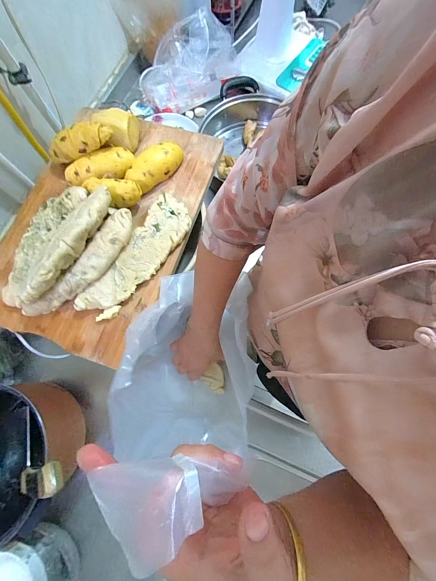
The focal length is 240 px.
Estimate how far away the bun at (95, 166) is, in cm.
43.3
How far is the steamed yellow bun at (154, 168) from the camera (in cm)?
43.3
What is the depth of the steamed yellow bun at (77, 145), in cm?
42.0
